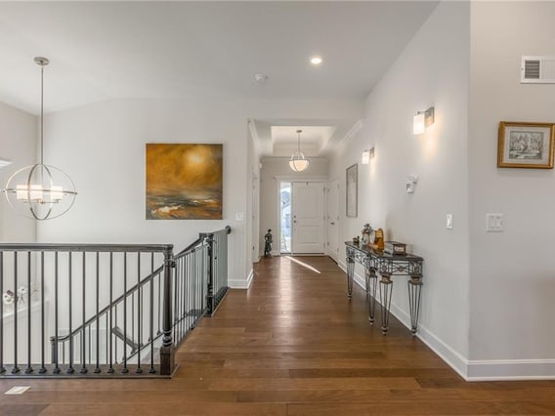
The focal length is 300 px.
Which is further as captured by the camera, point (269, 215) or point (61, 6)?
point (269, 215)

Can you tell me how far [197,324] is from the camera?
126 inches

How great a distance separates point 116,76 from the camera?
398 centimetres

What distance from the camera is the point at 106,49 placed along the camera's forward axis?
331 centimetres

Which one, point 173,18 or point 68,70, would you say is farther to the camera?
point 68,70

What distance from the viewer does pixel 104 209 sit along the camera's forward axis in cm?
476

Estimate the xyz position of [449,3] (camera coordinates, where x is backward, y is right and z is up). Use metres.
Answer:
(-2.38, 1.36, 1.62)

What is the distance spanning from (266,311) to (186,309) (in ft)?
3.04

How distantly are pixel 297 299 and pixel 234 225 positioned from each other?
150cm

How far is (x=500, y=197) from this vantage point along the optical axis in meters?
2.15

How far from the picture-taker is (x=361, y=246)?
12.4ft

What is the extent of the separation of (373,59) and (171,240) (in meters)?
3.76

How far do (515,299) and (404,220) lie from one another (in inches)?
49.9

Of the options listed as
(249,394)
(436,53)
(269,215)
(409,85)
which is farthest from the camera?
(269,215)

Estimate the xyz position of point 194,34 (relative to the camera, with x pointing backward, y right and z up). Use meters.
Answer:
(-3.03, -0.82, 1.73)

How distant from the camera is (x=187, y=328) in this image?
10.7ft

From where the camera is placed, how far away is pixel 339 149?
6810mm

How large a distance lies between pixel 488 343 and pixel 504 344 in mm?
119

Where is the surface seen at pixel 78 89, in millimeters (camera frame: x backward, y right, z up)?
(-4295, -2783, 1663)

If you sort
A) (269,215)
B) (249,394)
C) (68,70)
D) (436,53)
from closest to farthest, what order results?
(249,394) < (436,53) < (68,70) < (269,215)

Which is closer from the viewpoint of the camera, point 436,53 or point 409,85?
point 436,53

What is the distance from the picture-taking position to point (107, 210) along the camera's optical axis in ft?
15.6

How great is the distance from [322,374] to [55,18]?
381 centimetres
